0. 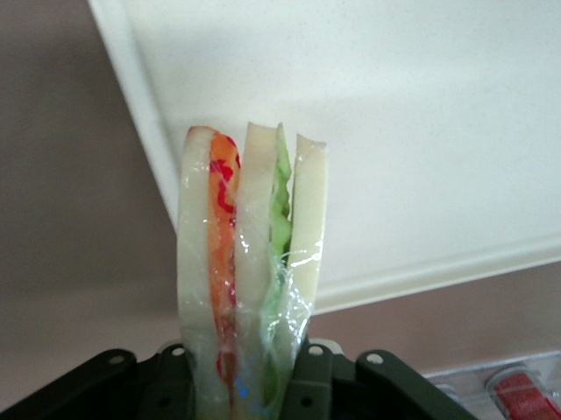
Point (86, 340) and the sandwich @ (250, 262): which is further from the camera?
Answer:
Point (86, 340).
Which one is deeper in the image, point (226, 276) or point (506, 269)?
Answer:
Point (506, 269) is deeper.
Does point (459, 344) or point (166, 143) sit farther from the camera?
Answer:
Point (459, 344), I'd say.
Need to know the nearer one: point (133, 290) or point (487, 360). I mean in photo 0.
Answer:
Point (133, 290) sits closer.
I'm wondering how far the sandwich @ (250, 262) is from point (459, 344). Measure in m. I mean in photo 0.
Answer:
It comes to 0.312 meters.
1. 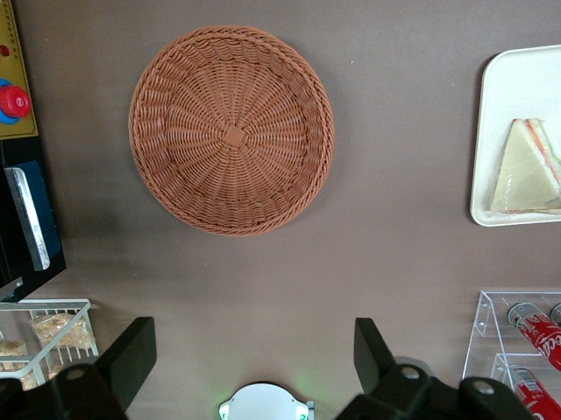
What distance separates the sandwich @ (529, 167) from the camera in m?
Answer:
It's 0.484 meters away.
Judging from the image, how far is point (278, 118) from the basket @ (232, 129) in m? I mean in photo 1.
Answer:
roughly 0.072 meters
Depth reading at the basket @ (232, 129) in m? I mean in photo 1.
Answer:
The basket @ (232, 129) sits about 0.517 meters away.
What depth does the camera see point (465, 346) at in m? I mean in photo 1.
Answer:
Around 0.653 meters.
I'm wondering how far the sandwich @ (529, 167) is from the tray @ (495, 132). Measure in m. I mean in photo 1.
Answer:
It comes to 0.070 meters.
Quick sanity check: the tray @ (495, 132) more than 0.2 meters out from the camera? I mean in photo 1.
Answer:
yes
